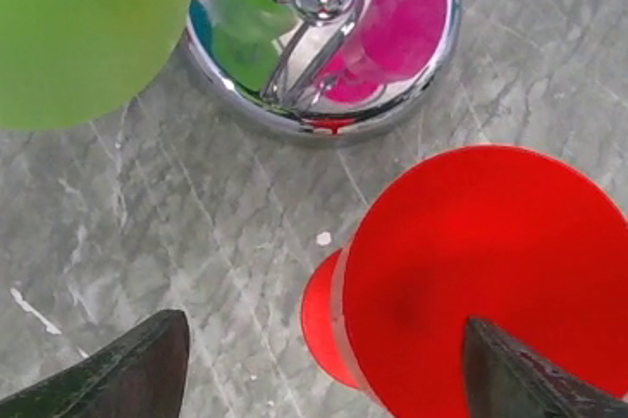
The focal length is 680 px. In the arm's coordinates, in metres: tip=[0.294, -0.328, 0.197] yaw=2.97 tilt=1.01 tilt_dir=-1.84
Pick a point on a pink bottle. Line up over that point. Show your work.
Pink bottle: at (394, 40)
Spot straight below the gripper: (279, 335)
Error right in the image ≈ 0.052 m
Error up in the image ≈ 0.144 m
Image right, in the arm's axes = (cos(yaw), sin(yaw)) = (cos(2.97), sin(2.97)) = (-0.985, 0.171)
Image up, in the arm's axes = (-sin(yaw), cos(yaw)) = (-0.171, -0.985)
Move = error right × image right + error up × image up = 0.052 × (-0.985, 0.171) + 0.144 × (-0.171, -0.985) = (-0.076, -0.133) m
Goal = tip + move = (0.294, -0.328) + (-0.076, -0.133) = (0.218, -0.461) m
Length of the move = √((-0.076)² + (-0.133)²) = 0.153 m
Lined up before moving (within 0.02 m)? 0.153 ≥ 0.02, so no
